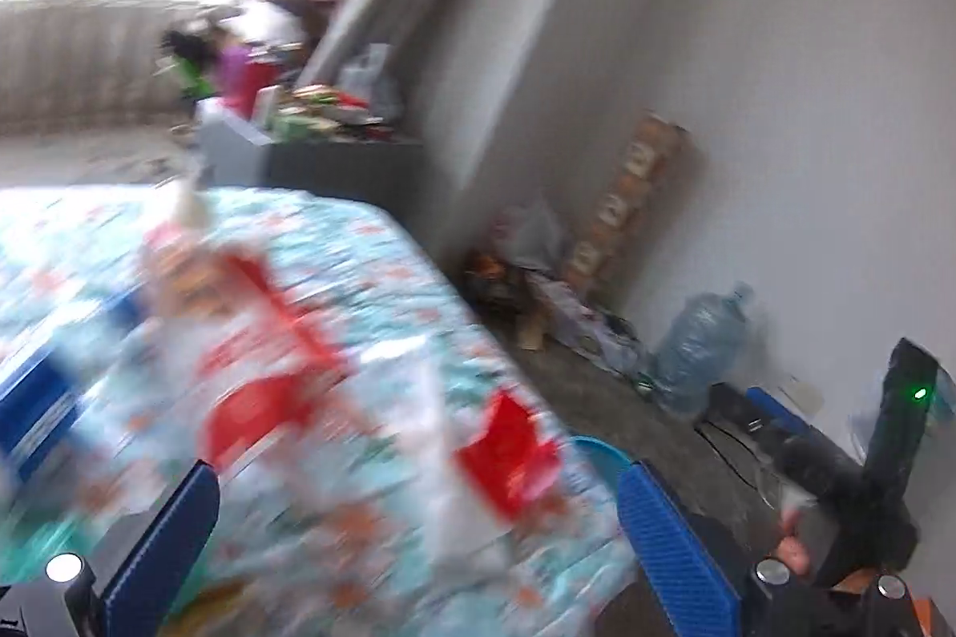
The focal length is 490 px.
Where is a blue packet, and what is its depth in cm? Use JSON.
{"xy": [36, 410], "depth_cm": 21.8}
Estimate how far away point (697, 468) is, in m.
1.297
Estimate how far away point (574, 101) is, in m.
1.500
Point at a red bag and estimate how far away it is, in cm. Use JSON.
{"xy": [260, 354], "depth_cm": 23.0}
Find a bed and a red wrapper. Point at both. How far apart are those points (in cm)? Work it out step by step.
Bed: pixel (12, 274), depth: about 33.8 cm
Red wrapper: pixel (509, 450), depth: about 38.1 cm
Gap in the image plane: about 46.6 cm
Depth gap = 38.1 - 33.8 = 4.3 cm
Total distance = sqrt(gap in the image plane^2 + depth gap^2) = sqrt(46.6^2 + 4.3^2) = 46.8 cm
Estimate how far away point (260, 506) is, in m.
0.287
